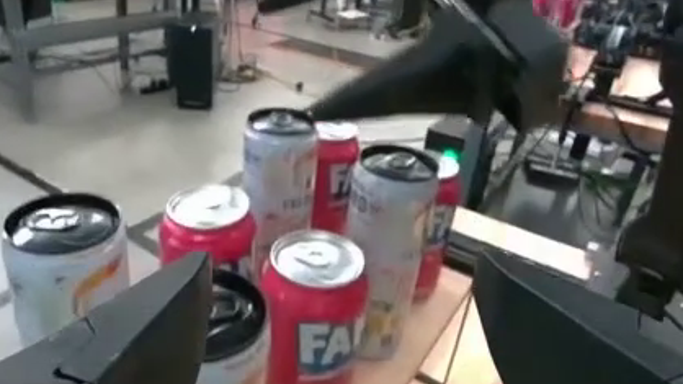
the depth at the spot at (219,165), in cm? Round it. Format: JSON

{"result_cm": 286}

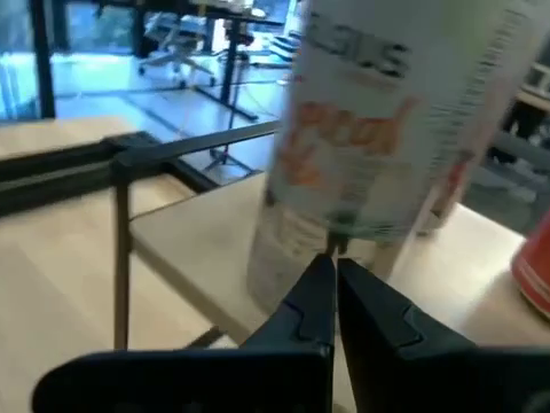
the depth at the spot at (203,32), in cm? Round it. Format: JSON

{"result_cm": 347}

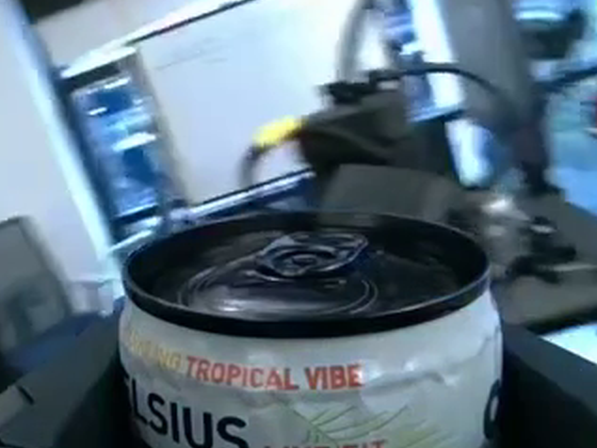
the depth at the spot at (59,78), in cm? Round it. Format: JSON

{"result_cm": 324}

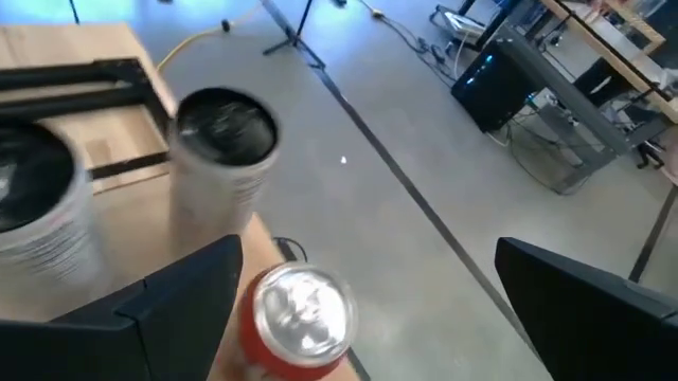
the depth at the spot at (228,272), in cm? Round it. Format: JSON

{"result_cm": 9}

